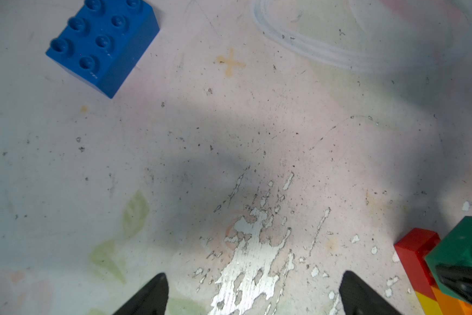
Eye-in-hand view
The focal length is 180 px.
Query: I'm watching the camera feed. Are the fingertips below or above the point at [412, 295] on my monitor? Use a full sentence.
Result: The fingertips appear above the point at [412, 295] in the picture.
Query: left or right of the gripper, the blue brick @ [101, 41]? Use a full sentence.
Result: With respect to the fingers, the blue brick @ [101, 41] is located on the left.
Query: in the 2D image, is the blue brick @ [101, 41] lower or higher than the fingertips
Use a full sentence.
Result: The blue brick @ [101, 41] is higher in the 2D image.
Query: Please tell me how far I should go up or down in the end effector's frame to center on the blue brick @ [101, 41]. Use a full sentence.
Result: To line the gripper up with the blue brick @ [101, 41] in its own frame, it must move 10.4 centimeters up.
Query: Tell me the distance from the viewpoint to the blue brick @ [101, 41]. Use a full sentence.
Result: In this image, the depth of the blue brick @ [101, 41] is roughly 11.8 centimeters.
